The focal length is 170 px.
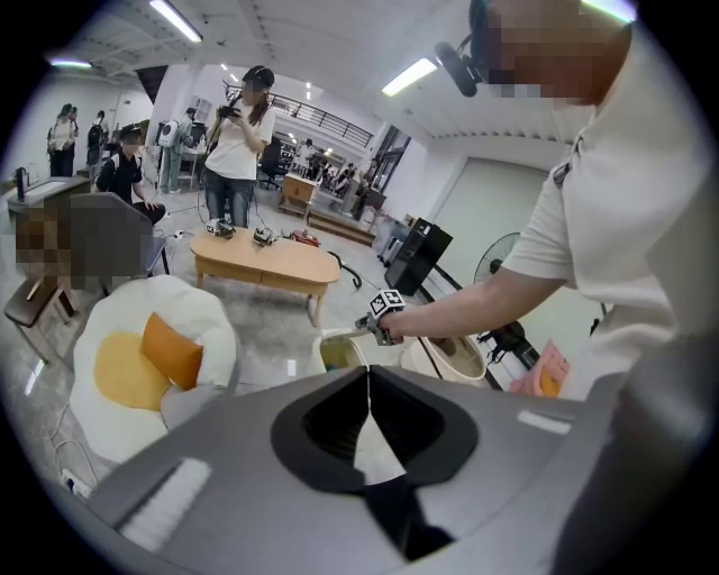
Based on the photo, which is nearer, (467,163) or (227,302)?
(227,302)

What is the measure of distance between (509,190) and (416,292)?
2150mm

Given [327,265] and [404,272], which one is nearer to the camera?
[327,265]

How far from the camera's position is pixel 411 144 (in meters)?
3.882

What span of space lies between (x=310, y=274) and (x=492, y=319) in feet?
3.057

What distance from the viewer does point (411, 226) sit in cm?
319.0

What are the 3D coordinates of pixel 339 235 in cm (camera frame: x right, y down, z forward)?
(-46.0, -105.7, 334.0)

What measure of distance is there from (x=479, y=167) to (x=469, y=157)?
1.327 ft

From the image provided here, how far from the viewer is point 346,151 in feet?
18.739

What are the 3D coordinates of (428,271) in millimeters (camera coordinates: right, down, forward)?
(927, -225, 2287)

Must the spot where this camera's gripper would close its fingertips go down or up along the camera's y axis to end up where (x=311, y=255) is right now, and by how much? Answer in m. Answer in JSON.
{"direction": "up", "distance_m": 0.288}

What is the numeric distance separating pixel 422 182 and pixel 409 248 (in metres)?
2.265

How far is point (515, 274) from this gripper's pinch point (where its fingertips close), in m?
0.349

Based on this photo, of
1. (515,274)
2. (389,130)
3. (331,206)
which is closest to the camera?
(515,274)

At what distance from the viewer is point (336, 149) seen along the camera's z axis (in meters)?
5.589

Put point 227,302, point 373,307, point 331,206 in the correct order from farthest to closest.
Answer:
point 331,206 > point 227,302 > point 373,307

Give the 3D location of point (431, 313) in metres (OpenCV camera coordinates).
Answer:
(0.174, 0.067, 0.404)

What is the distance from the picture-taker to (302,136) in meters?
5.030

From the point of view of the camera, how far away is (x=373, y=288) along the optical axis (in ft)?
7.185

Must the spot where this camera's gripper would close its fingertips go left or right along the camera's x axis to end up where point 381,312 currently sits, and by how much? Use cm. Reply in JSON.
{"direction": "right", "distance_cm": 4.7}

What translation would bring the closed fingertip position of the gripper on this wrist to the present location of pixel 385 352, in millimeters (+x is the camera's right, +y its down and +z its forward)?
(189, 496, 1262)

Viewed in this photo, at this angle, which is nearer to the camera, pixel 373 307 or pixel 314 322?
pixel 373 307

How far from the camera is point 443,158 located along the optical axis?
2.837 metres

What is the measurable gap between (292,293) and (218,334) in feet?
3.034

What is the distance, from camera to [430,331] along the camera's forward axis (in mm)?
408

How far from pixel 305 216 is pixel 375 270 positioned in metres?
1.959

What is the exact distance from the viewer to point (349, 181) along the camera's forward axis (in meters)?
3.616
